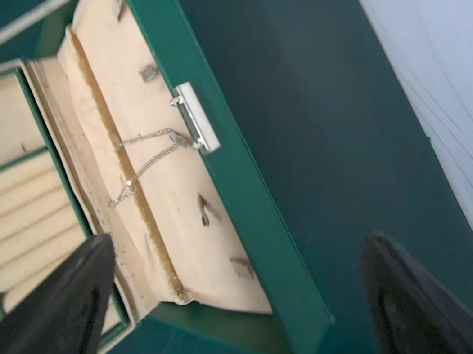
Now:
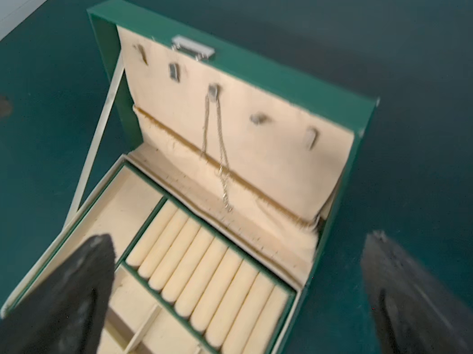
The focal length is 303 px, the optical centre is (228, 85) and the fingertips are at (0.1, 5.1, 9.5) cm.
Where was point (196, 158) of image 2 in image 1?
[107, 140]
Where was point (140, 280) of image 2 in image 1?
out of view
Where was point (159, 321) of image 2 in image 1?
out of view
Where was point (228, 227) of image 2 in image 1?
[100, 223]
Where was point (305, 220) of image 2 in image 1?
[179, 282]
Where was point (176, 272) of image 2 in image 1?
[14, 239]
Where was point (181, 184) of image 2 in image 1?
[74, 142]
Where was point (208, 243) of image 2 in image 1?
[68, 227]
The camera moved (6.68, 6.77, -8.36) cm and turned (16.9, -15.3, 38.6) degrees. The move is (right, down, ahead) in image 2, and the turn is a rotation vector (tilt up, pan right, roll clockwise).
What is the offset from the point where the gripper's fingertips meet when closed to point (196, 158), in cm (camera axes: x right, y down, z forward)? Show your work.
Same point in image 1: (107, 140)
Lens distortion: small
With the camera's turn undone = (107, 140) rotated by (-16.9, 15.3, -38.6) degrees = (274, 274)
Parallax in y = 274 - 158 = 116 px
Pixels from centre = 274 - 85 = 189 px
Depth = (focal length * move down - pixels from centre * move ahead) / parallax = (303 * 6.77 - 189 * (-8.36)) / 116 = (2051.31 - (-1580.04)) / 116 = 3631.35 / 116 = 31.3 cm
Right of the camera: about -3.4 cm
Down from the camera: about 7.1 cm
From the fingertips = (right, down, depth) - fingertips = (-3.4, 7.1, 31.3) - (0.1, 5.1, 9.5) = (-3.5, 2.0, 21.8) cm
Would closing now pinch that exact spot? no
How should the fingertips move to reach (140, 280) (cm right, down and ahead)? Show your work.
Same point in image 1: out of view, so can't triangulate
Estimated depth: about 28.5 cm
Right of the camera: about -8.4 cm
Down from the camera: about 17.2 cm
From the fingertips = (right, down, depth) - fingertips = (-8.4, 17.2, 28.5) - (0.1, 5.1, 9.5) = (-8.5, 12.1, 19.0) cm
Would closing now pinch that exact spot? no
